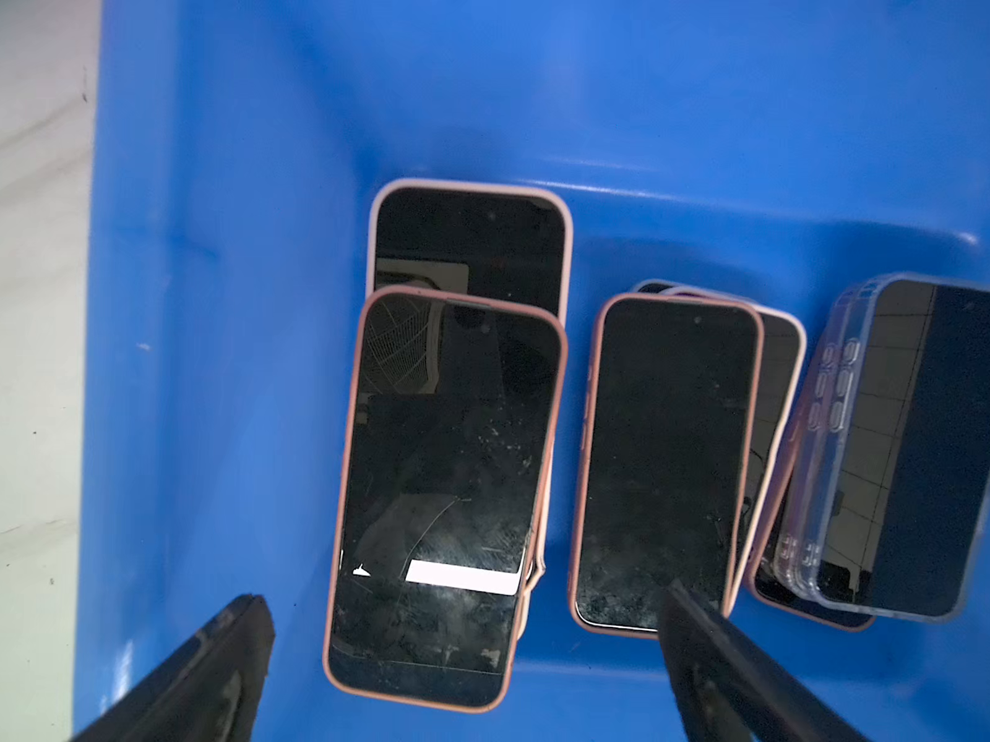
(1) how far in front of the tool tip is the pink-cased phone @ x=442, y=501, along the approach
Reply in plain English.
Solution: I'd say 5.2 cm.
